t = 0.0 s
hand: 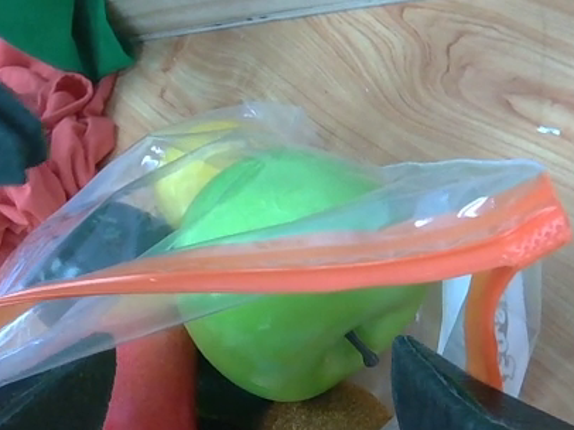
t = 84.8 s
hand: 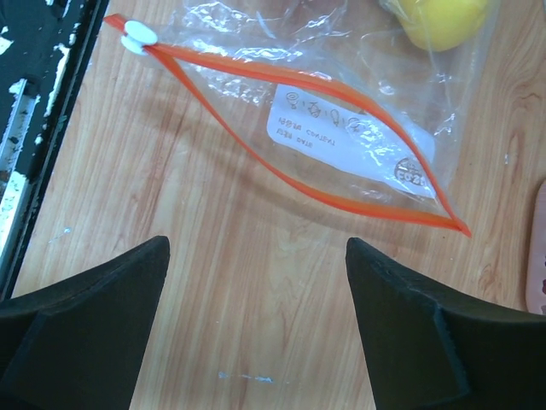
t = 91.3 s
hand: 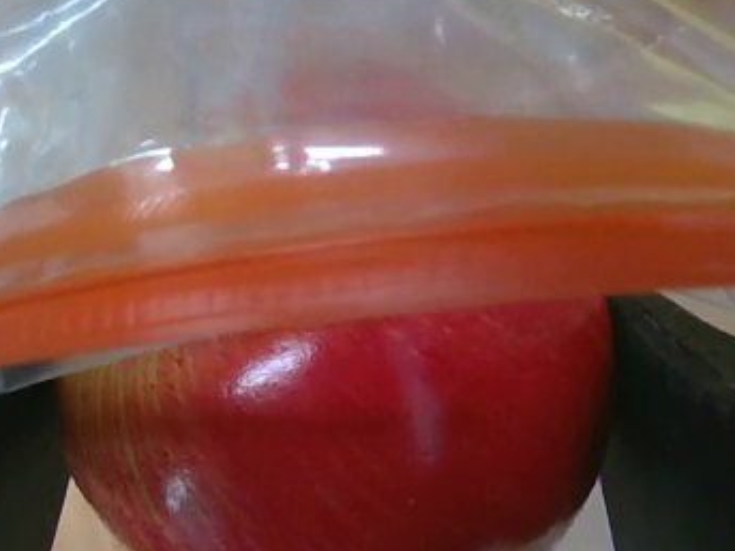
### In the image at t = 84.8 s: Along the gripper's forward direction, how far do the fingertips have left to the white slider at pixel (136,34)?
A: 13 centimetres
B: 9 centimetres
B

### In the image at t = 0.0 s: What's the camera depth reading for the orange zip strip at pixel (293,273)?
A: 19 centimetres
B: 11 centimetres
B

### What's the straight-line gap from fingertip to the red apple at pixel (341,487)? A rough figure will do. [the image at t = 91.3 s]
6 centimetres

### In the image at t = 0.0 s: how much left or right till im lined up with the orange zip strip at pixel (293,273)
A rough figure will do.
Right: 1 centimetre

